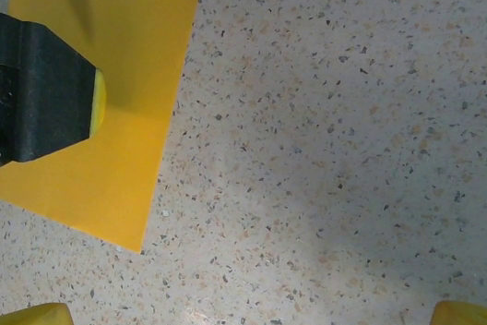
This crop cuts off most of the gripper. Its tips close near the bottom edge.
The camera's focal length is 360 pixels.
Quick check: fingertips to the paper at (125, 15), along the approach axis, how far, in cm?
approx. 19.5 centimeters
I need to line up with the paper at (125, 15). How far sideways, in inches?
left: 3.2 inches
